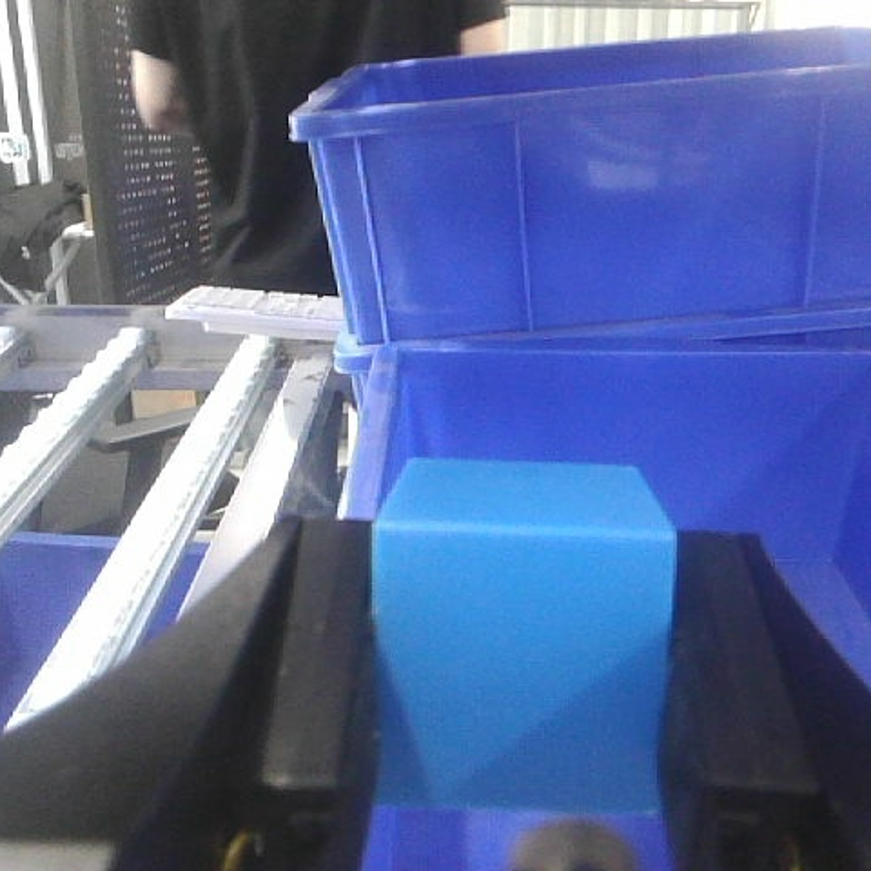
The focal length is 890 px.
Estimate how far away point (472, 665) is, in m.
0.106
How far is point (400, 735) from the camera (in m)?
0.109
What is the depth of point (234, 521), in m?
0.649
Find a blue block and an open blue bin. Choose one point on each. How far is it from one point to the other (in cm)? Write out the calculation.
Blue block: at (521, 625), depth ≈ 10.5 cm
Open blue bin: at (626, 392), depth ≈ 60.8 cm
Difference in the image plane ≈ 9.3 cm
Depth difference = 60.8 - 10.5 = 50.3 cm
Total distance = √(difference in the image plane² + depth difference²) = √(9.3² + 50.3²) = 51.2 cm
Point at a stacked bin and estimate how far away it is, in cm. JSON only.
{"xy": [659, 182], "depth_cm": 58.0}
